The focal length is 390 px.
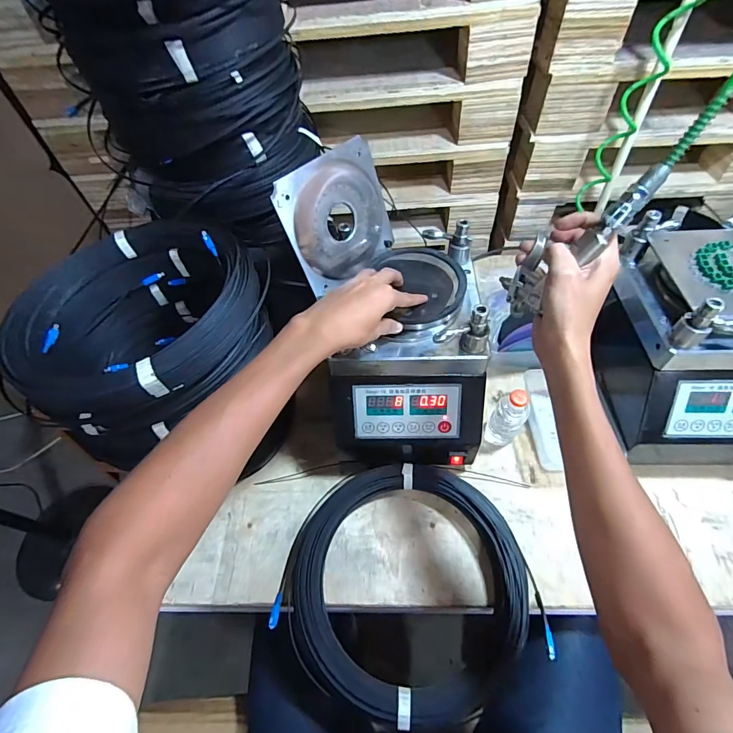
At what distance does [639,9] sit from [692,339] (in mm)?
662

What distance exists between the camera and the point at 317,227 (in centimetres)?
53.0

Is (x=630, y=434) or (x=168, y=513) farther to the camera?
(x=630, y=434)

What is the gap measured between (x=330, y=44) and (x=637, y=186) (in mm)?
817

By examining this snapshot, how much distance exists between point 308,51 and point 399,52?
0.206 meters

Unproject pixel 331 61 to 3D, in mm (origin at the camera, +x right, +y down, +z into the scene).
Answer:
(-79, -689, 888)

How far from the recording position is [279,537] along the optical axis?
614 millimetres

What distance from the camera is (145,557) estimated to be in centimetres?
27.0

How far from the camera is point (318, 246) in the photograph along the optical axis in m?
0.541

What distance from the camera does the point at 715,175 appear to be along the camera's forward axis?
92.5cm

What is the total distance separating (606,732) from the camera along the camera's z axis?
512mm

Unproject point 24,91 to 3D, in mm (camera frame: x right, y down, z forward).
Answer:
(-706, -568, 812)

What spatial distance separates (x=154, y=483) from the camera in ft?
0.930

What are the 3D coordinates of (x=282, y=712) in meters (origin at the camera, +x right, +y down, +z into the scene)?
(-0.110, 0.454, 0.509)

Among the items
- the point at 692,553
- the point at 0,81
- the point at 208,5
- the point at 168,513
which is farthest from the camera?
the point at 0,81

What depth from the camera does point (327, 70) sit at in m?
0.901

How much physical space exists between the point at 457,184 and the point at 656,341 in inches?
24.56

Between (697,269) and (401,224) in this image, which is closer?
(697,269)

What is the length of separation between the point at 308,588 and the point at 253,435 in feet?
1.017

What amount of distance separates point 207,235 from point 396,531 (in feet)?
1.707

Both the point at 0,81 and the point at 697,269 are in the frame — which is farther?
the point at 0,81

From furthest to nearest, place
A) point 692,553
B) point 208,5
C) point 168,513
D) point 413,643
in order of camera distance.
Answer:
point 413,643, point 692,553, point 208,5, point 168,513

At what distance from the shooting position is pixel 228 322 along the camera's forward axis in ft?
1.551
